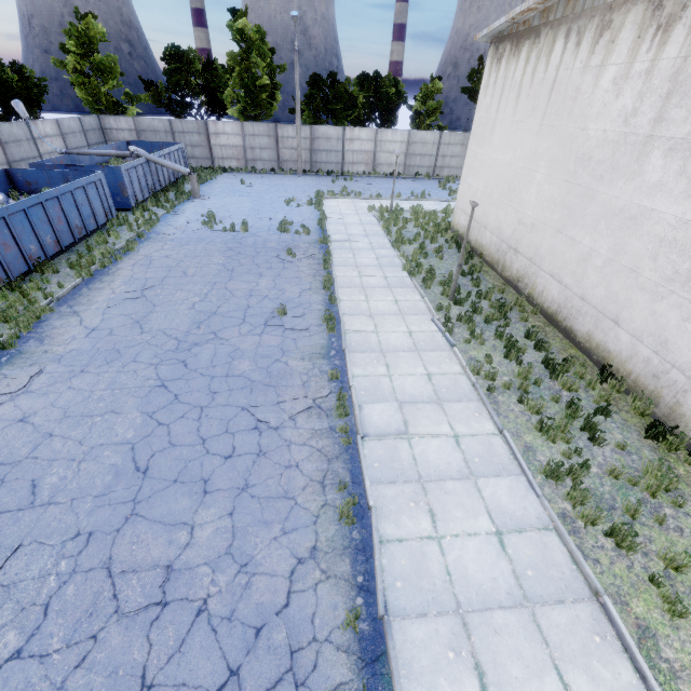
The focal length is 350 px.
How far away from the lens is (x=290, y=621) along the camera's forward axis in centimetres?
457

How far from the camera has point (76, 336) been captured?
31.3ft

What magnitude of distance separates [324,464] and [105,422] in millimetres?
4646

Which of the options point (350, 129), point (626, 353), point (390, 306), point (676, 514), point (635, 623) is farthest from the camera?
point (350, 129)

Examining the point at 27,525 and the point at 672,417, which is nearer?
the point at 27,525

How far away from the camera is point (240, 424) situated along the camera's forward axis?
7.25 meters

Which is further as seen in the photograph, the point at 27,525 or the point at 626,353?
the point at 626,353

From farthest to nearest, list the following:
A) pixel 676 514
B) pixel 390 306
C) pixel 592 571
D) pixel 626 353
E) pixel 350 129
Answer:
pixel 350 129 > pixel 390 306 > pixel 626 353 > pixel 676 514 > pixel 592 571

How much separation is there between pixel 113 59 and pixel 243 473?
38701mm

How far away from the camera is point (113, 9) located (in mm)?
79438

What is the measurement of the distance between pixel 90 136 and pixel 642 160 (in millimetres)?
35036

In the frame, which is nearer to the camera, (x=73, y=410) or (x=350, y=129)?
(x=73, y=410)

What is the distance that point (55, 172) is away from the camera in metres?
16.4

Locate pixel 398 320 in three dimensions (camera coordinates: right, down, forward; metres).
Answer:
(1.71, -0.81, 11.03)

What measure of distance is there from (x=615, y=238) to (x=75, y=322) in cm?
1500

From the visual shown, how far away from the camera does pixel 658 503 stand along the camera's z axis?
621cm

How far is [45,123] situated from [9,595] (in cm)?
2926

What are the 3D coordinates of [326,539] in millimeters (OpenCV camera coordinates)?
(-298, 3054, 5445)

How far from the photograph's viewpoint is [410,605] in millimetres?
4781

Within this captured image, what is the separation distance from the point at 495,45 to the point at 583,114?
7.44 m

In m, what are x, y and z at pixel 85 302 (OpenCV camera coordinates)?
(-8.29, -1.36, 11.03)

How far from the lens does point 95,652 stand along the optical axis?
13.9 ft

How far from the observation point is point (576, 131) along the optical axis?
1007 centimetres
